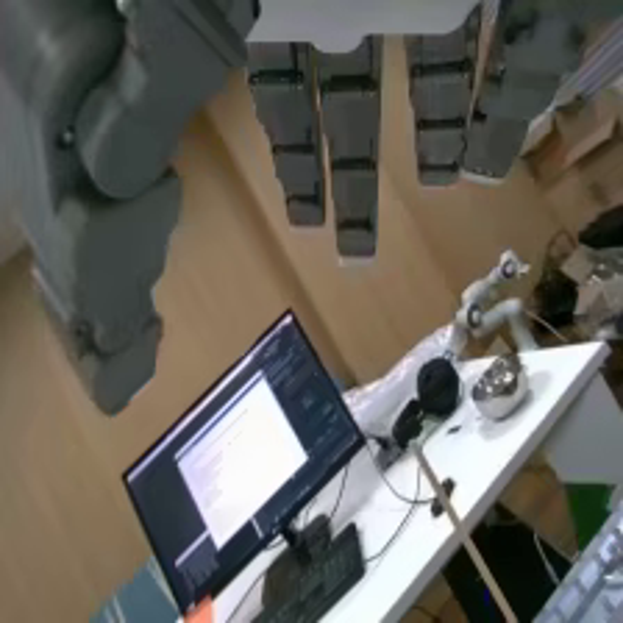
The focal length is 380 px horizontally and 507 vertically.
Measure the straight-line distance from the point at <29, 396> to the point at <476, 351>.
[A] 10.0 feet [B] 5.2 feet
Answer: A
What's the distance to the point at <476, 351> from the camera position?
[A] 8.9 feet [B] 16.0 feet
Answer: A
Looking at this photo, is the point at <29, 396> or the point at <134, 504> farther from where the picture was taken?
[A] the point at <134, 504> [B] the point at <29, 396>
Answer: B
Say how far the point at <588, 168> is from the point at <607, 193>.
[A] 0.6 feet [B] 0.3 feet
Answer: A
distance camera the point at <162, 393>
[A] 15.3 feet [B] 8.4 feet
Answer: B
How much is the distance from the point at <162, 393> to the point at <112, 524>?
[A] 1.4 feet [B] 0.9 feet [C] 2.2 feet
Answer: C
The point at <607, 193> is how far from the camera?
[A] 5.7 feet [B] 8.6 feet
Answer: B
